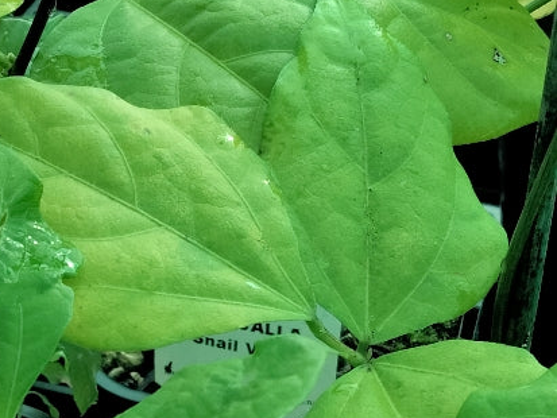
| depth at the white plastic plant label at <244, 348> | 586 mm. |
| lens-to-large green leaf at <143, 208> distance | 428 mm. |
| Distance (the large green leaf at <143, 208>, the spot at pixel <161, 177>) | 10 mm. |
